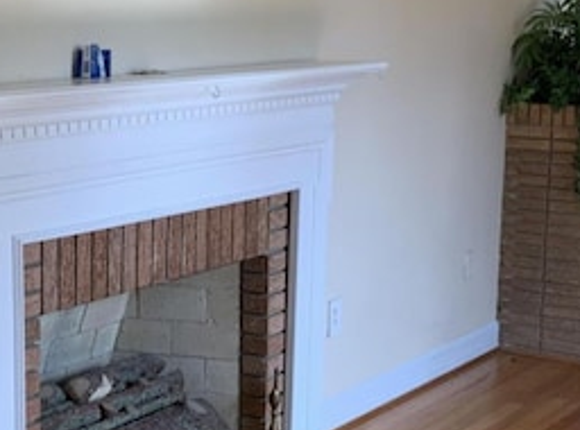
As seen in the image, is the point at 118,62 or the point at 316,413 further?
the point at 316,413

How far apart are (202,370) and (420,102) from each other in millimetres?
1239

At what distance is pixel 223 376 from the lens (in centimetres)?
355

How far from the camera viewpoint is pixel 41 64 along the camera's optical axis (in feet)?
8.87

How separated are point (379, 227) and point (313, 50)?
73 cm

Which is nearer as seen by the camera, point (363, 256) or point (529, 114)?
point (363, 256)

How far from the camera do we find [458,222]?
4.61 meters

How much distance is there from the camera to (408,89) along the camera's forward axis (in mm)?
4163

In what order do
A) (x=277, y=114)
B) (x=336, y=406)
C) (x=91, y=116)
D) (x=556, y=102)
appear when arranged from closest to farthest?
(x=91, y=116)
(x=277, y=114)
(x=336, y=406)
(x=556, y=102)

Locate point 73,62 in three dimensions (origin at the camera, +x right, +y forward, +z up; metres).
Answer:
(-0.48, 2.79, 0.34)

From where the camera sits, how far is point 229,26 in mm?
3289

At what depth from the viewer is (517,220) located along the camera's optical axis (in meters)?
4.91

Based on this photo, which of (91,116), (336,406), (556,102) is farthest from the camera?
(556,102)

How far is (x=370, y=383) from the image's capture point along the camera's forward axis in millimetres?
4180

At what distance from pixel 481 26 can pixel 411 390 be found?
1.28m

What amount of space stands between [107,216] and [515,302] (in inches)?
98.5

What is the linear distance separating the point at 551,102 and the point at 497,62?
256mm

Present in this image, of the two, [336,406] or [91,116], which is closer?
[91,116]

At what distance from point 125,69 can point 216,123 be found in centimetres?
26

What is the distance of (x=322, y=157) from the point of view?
3.56 metres

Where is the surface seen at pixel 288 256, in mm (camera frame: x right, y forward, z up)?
(-5, 3509, -113)

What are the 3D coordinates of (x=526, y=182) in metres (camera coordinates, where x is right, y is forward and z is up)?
(0.87, 4.87, 0.13)

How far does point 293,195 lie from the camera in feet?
11.4
